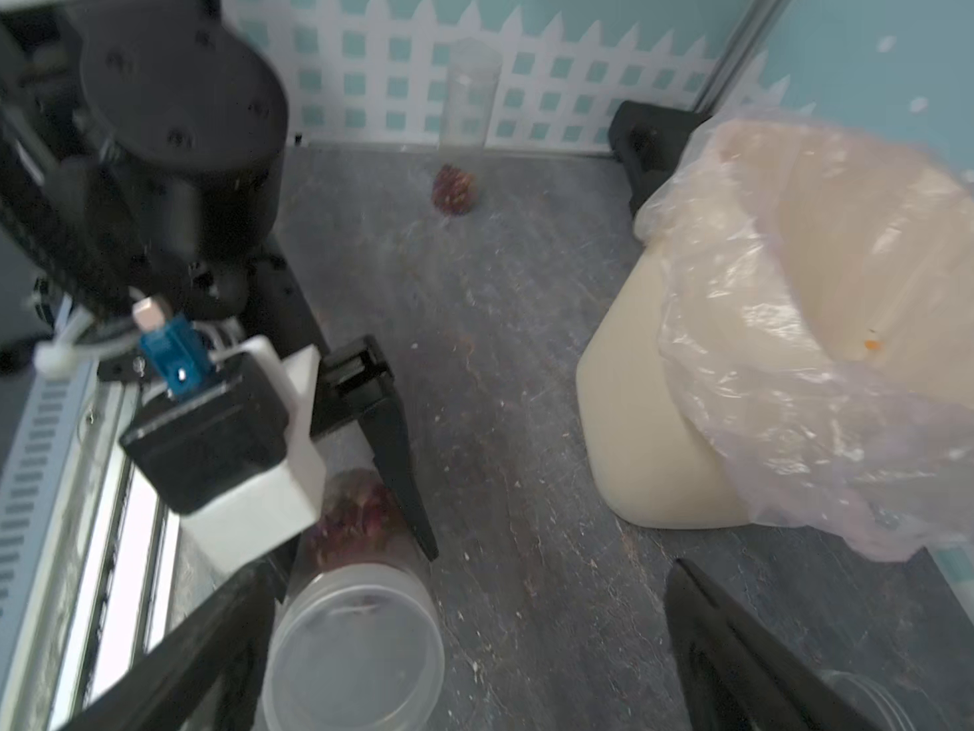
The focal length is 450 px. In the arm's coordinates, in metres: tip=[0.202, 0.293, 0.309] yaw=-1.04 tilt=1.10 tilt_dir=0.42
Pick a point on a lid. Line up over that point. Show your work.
Lid: pixel (355, 650)
Where the gripper would land: (436, 626)
Error right in the picture ≈ -0.024 m
Error up in the picture ≈ -0.006 m
Picture right, in the arm's axes = (cos(yaw), sin(yaw)) = (cos(-1.04), sin(-1.04)) = (0.506, -0.862)
Picture up, in the arm's axes = (-sin(yaw), cos(yaw)) = (0.862, 0.506)
Move = error right * picture right + error up * picture up = -0.024 * (0.506, -0.862) + (-0.006) * (0.862, 0.506) = (-0.017, 0.018) m
Target = tip + move = (0.202, 0.293) + (-0.017, 0.018) = (0.185, 0.311) m
Length of the move = sqrt((-0.017)^2 + 0.018^2) = 0.025 m
Lined up already (within 0.02 m)? 0.025 >= 0.02, so no
